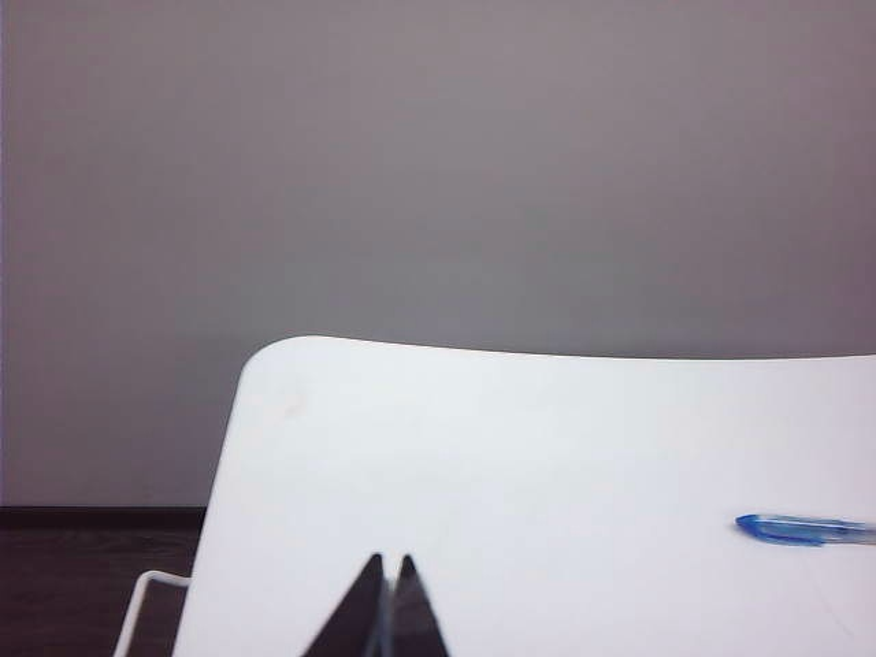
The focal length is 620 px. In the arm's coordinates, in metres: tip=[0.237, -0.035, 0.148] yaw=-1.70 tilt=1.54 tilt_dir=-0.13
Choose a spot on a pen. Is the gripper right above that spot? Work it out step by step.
Pen: at (786, 530)
Going straight down, the gripper lands: below the image
Error right in the image: about 0.219 m
Error up in the image: about 0.197 m
Image right, in the arm's axes = (cos(yaw), sin(yaw)) = (cos(-1.70), sin(-1.70)) = (-0.129, -0.992)
Image up, in the arm's axes = (-sin(yaw), cos(yaw)) = (0.992, -0.129)
Move = error right * image right + error up * image up = 0.219 * (-0.129, -0.992) + 0.197 * (0.992, -0.129) = (0.167, -0.243) m
New position = tip + move = (0.237, -0.035) + (0.167, -0.243) = (0.404, -0.278) m
Length of the move = sqrt(0.167^2 + (-0.243)^2) = 0.295 m
Lined up (within 0.02 m)? 0.295 >= 0.02, so no
